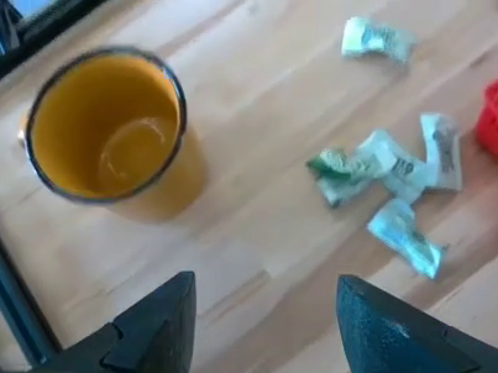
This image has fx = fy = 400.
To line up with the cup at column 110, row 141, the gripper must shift left.
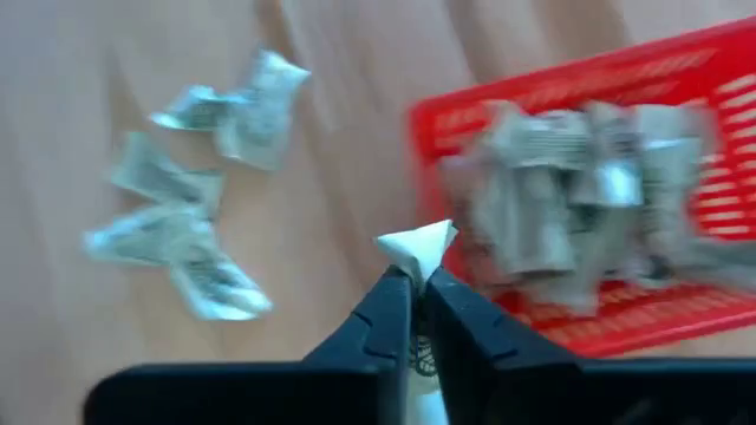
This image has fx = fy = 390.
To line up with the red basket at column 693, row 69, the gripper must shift right.
